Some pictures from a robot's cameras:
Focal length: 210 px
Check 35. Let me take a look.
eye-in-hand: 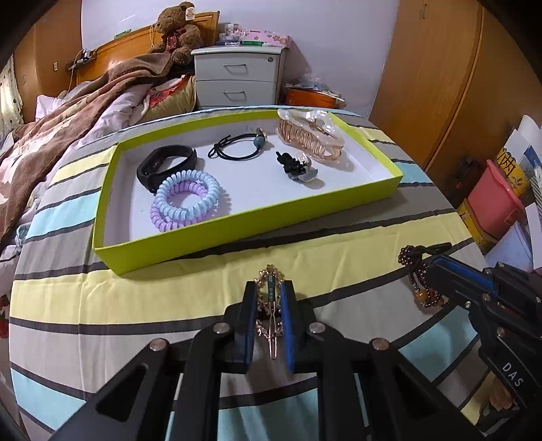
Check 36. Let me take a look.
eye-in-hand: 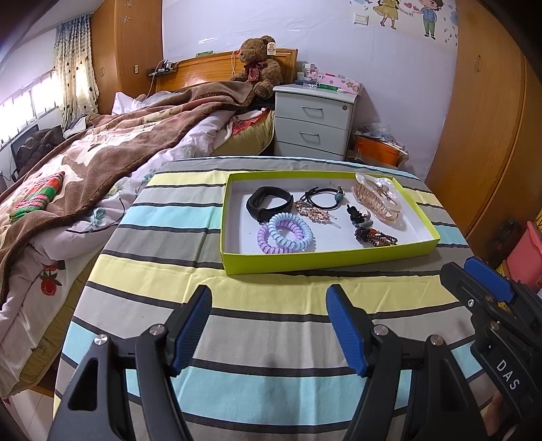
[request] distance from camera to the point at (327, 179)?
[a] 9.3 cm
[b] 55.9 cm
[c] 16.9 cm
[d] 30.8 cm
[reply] [d] 30.8 cm
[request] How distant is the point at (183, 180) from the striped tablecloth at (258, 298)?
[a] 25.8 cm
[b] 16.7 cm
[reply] [a] 25.8 cm
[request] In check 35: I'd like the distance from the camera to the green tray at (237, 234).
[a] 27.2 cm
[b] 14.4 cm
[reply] [b] 14.4 cm
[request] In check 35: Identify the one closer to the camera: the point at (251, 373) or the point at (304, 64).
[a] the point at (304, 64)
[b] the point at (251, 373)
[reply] [b] the point at (251, 373)
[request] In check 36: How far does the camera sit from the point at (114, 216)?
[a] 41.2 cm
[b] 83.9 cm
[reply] [a] 41.2 cm
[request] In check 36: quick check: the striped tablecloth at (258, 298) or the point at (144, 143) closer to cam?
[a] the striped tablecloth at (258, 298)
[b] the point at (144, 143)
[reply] [a] the striped tablecloth at (258, 298)
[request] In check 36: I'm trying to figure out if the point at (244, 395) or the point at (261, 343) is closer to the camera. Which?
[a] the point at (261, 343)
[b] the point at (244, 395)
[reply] [b] the point at (244, 395)
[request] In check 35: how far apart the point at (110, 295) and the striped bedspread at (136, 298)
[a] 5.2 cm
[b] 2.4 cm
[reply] [b] 2.4 cm
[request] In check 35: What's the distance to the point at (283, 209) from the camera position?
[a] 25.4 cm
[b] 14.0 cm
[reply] [b] 14.0 cm
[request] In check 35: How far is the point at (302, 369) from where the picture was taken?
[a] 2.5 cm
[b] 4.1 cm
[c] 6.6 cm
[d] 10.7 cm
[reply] [c] 6.6 cm
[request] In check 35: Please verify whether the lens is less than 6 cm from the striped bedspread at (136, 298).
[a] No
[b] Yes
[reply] [a] No
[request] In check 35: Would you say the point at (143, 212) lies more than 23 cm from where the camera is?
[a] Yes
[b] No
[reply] [b] No
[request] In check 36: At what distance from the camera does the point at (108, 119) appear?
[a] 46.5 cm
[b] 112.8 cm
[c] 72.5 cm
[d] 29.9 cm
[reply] [b] 112.8 cm
